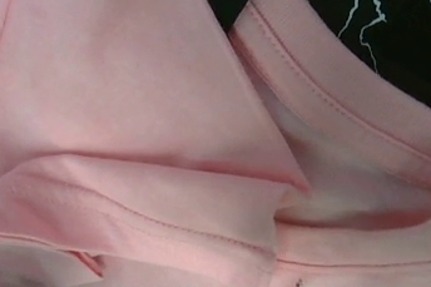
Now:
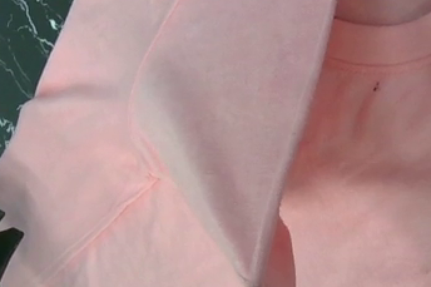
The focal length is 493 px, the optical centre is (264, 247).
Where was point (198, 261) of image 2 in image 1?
out of view
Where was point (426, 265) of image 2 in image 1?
out of view
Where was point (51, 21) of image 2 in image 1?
out of view
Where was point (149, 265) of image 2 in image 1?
out of view
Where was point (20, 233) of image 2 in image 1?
out of view
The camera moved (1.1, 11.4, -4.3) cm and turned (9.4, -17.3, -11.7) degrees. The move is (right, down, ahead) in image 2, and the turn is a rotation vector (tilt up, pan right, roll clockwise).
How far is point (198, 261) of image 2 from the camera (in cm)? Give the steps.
Same point in image 1: out of view, so can't triangulate
Depth: about 32.6 cm
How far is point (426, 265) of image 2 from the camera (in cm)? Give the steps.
Same point in image 1: out of view, so can't triangulate
Depth: about 21.5 cm
